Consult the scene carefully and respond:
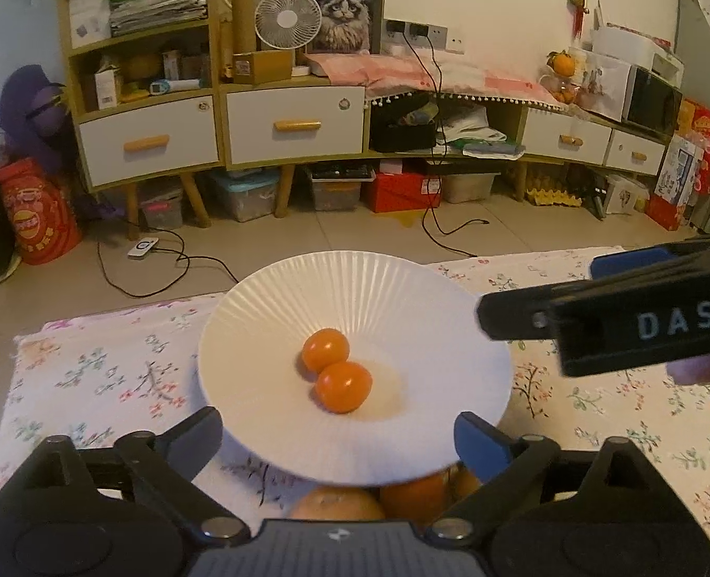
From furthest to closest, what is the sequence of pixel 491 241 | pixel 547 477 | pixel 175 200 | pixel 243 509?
pixel 491 241 → pixel 175 200 → pixel 243 509 → pixel 547 477

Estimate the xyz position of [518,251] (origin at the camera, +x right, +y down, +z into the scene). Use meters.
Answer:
(0.475, -0.113, 1.066)

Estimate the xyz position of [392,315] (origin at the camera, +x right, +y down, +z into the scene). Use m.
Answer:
(0.030, 0.022, 0.314)

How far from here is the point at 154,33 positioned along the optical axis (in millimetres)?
686

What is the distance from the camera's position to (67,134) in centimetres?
80.2

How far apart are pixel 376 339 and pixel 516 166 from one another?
4.076 ft

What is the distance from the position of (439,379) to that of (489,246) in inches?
35.10

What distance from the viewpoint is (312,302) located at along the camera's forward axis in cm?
31.1

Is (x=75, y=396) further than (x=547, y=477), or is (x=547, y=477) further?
(x=75, y=396)

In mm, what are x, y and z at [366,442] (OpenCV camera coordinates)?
(7, 89, 214)

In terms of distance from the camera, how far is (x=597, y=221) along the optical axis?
4.349ft

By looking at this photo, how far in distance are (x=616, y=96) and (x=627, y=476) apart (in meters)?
1.645

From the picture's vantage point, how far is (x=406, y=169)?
1154 millimetres

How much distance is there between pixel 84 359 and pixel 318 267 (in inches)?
8.57

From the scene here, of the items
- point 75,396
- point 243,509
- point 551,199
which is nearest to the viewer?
point 243,509

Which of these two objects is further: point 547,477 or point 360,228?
point 360,228

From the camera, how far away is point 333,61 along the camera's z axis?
0.945 meters

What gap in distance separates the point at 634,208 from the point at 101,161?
208.0 centimetres

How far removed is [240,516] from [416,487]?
10.3 centimetres

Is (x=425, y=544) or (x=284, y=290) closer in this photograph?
(x=425, y=544)

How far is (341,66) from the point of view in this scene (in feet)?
3.037

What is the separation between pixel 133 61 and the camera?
0.799m

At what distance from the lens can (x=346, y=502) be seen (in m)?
0.168
